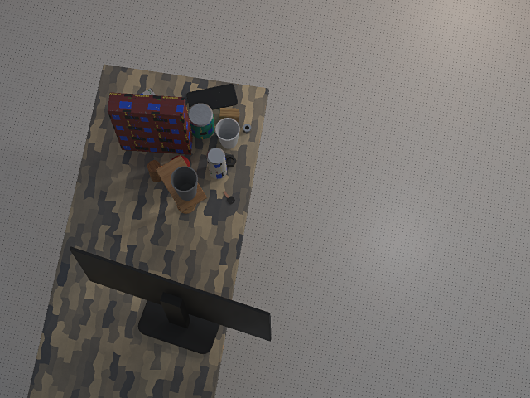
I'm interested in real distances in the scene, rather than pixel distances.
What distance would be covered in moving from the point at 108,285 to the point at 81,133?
106.6 cm

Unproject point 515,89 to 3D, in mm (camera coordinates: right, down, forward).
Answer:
(907, -394, 4081)

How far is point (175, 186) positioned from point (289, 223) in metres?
0.945

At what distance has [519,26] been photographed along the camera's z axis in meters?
4.160

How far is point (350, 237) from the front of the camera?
12.840 feet

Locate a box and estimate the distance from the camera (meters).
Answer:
(151, 123), 3.139 meters

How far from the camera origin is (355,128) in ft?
13.259

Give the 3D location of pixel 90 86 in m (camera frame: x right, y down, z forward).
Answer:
(-0.635, -0.409, 4.104)

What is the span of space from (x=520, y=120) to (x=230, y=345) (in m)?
1.313

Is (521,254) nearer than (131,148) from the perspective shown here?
No

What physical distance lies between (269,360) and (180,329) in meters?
0.673

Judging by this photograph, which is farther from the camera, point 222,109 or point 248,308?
point 222,109

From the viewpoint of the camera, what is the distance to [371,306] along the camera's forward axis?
3837mm

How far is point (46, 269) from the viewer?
3891 mm

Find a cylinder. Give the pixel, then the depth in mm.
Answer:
(153, 172), 3250 mm

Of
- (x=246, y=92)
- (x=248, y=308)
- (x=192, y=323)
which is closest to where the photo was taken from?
(x=248, y=308)

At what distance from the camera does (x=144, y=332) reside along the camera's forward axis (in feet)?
10.440

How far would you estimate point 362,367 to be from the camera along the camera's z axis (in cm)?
377.1

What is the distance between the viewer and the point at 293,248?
3.904 metres
